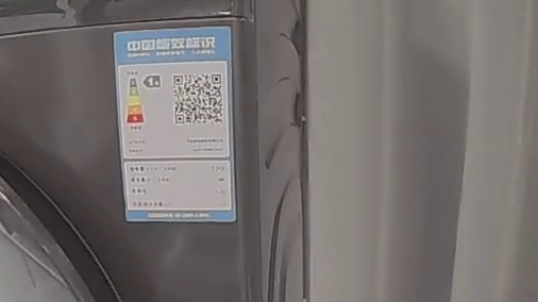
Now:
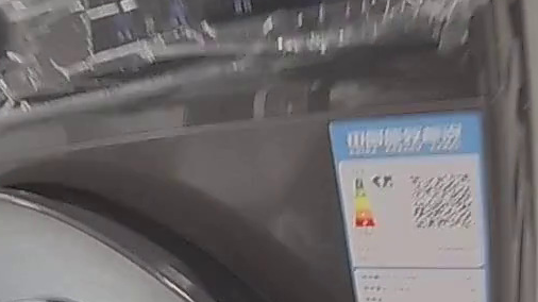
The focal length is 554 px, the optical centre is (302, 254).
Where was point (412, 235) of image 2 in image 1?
[172, 129]
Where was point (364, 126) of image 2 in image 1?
[140, 34]
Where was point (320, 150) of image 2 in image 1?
[104, 56]
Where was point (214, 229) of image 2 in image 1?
[5, 128]
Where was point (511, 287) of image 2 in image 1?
[256, 184]
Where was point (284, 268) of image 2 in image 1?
[64, 165]
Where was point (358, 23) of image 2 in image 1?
out of view
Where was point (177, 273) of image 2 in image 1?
out of view
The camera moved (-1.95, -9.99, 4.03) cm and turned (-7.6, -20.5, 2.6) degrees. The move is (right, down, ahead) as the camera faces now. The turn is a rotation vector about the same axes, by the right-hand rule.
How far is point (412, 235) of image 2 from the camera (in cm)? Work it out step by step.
In image 1: (172, 129)
Lens distortion: small
With the camera's turn undone = (172, 129) rotated by (7.6, 20.5, -2.6) degrees = (365, 53)
Shift in y = 53 - 235 = -182 px
Pixels from centre = 53 - 254 = -201 px
Depth = (focal length * move down - pixels from centre * move ahead) / shift = (554 * (-9.99) - (-201) * 4.03) / (-182) = (-5534.46 - (-810.03)) / (-182) = -4724.43 / (-182) = 26.0 cm
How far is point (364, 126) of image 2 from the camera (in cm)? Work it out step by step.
In image 1: (140, 34)
Lens distortion: too large to triangulate
Depth by eye: about 24.1 cm
